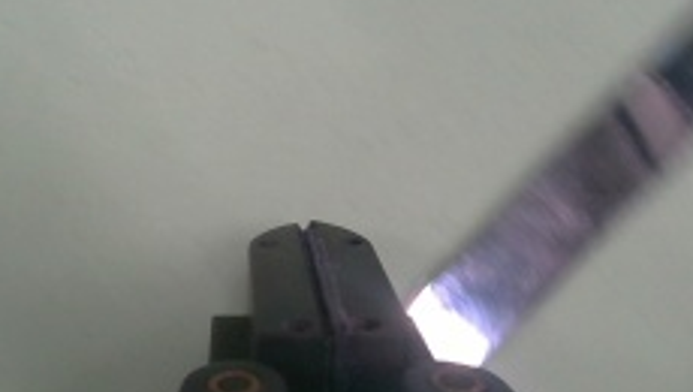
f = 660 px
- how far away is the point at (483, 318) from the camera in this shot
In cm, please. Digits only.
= 11.4
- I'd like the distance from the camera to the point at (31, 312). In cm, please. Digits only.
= 10.7
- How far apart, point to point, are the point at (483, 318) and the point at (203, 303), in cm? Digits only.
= 4.7
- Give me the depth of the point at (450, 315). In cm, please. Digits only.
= 11.3
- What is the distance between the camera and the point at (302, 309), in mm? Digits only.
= 79
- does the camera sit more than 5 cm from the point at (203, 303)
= yes
